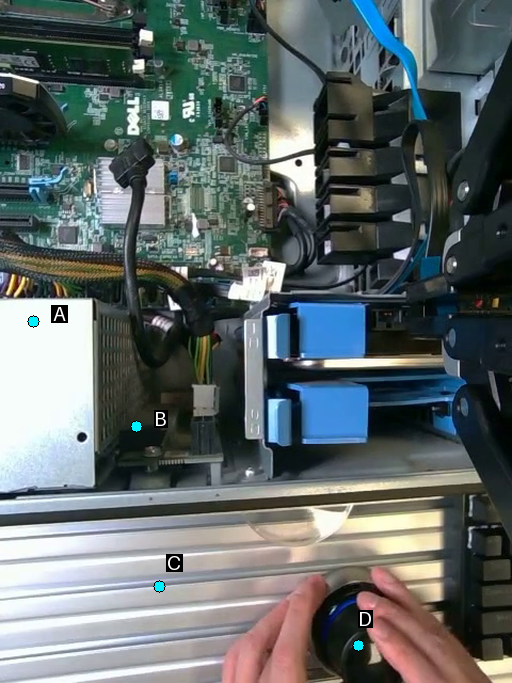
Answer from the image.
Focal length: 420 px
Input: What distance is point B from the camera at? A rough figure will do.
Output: 0.18 m
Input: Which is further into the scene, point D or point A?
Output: Point D
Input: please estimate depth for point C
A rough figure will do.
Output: 0.31 m
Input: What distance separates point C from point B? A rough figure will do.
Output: 0.19 m
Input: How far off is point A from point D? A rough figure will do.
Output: 0.28 m
